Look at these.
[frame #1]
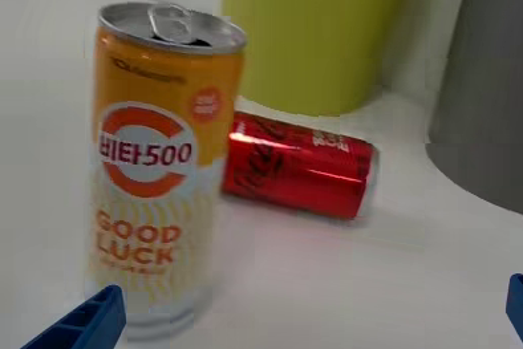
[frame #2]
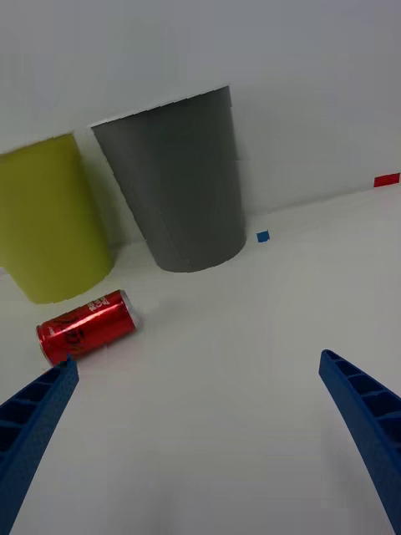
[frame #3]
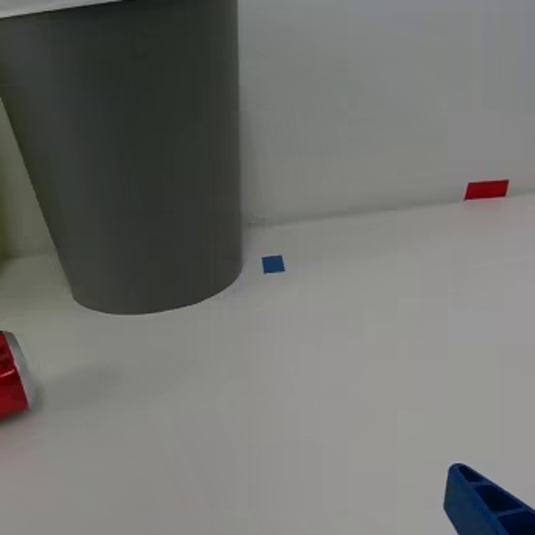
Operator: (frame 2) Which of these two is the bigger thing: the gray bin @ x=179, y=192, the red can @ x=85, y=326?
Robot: gray bin
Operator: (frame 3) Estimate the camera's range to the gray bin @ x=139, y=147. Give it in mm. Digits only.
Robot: 425
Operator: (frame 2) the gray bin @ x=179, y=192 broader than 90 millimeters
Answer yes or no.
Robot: Yes.
